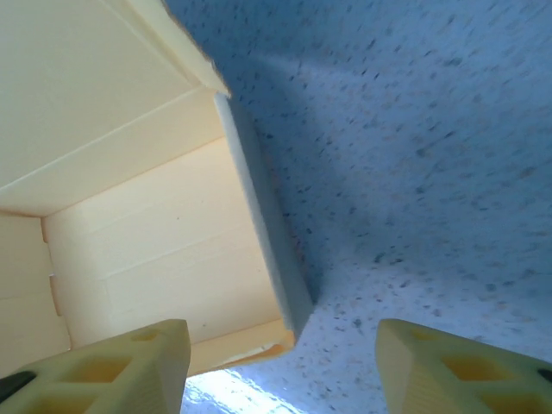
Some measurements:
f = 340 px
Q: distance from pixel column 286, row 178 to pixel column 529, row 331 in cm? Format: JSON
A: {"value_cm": 12.4}
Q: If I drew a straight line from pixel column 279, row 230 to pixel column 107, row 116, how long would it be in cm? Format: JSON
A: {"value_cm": 8.5}
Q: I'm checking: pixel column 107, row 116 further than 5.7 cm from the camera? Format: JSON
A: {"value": true}
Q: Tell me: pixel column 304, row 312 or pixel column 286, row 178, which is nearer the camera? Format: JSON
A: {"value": "pixel column 304, row 312"}
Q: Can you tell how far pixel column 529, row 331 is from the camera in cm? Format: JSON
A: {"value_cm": 13.9}
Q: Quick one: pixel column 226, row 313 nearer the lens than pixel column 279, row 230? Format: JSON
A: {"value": false}
